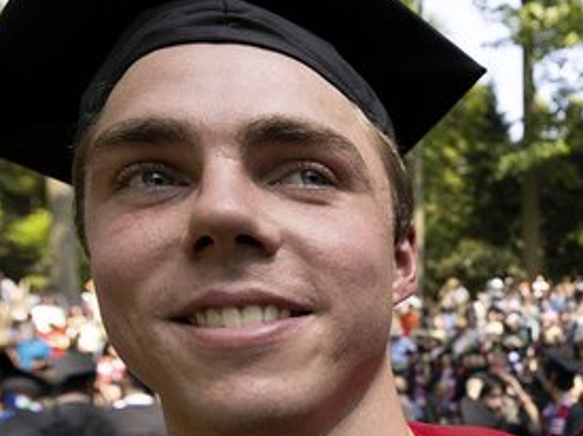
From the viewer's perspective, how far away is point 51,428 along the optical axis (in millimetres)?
5825

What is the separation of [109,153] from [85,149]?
0.43 feet

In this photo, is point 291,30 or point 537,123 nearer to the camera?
point 291,30

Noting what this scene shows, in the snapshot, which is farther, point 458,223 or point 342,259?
point 458,223

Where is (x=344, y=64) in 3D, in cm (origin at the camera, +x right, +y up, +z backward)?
(8, 23, -150)

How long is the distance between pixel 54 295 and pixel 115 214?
1256 cm

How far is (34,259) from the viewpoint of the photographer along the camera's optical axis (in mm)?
45738

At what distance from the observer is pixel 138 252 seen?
127 cm

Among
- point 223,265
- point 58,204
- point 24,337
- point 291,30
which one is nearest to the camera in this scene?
point 223,265

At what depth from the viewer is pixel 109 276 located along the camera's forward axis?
1.30 meters

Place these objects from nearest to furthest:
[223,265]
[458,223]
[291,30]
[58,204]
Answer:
[223,265] → [291,30] → [58,204] → [458,223]

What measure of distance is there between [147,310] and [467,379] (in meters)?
11.9

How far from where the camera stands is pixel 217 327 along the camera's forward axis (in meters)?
1.22

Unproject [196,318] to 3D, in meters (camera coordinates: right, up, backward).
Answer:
(-0.12, -0.12, -1.24)

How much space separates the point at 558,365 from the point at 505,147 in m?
18.1

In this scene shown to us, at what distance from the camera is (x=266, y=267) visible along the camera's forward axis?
48.1 inches

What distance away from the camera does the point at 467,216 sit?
38341mm

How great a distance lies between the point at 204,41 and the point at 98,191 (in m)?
0.26

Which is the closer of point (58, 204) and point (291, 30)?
point (291, 30)

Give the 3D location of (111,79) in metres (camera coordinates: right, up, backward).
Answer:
(-0.26, 0.20, -1.49)

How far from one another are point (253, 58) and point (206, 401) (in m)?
0.48

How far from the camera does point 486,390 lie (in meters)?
11.8

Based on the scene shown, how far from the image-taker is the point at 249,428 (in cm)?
122
